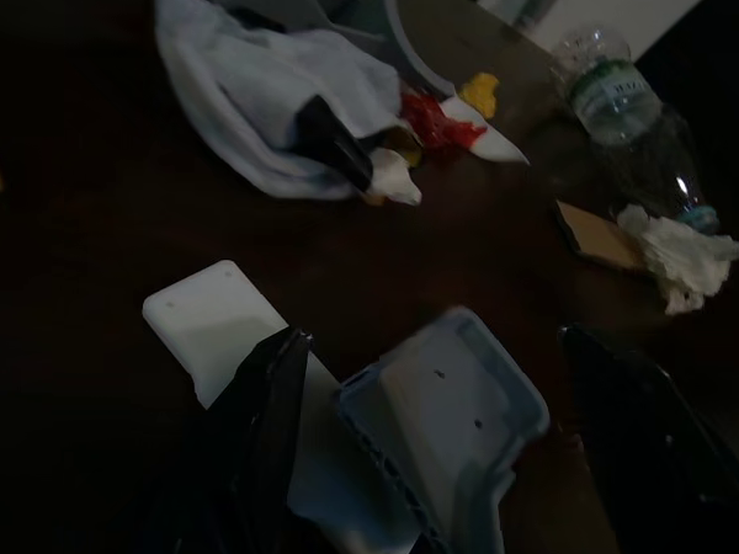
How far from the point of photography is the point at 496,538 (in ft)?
0.392

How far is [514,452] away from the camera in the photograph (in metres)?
0.140

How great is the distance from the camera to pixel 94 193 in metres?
0.150

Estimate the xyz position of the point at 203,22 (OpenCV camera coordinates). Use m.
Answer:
(-0.062, -0.095, 0.187)

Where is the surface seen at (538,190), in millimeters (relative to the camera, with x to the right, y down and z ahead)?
(121, -62, 352)

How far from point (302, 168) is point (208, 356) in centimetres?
8.8

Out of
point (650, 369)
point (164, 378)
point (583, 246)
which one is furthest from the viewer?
point (583, 246)

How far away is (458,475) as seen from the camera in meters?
0.112

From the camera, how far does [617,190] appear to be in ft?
1.432

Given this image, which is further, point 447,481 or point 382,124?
point 382,124

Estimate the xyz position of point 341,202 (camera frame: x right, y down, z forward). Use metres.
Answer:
(-0.012, -0.032, 0.218)

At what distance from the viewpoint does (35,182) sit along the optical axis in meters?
0.141

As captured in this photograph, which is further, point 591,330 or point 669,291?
point 669,291

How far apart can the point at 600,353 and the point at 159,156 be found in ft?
0.502

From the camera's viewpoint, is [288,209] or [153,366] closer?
[153,366]

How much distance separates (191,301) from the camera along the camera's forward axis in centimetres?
14.2

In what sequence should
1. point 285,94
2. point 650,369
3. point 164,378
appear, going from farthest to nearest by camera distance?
point 285,94 → point 164,378 → point 650,369

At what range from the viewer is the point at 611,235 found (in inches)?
13.70

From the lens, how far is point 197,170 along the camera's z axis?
18.0cm

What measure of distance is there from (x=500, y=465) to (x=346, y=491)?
3.8 centimetres

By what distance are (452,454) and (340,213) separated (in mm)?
124

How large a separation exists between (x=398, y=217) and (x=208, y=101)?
0.099 m

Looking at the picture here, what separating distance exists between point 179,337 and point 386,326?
0.077 metres
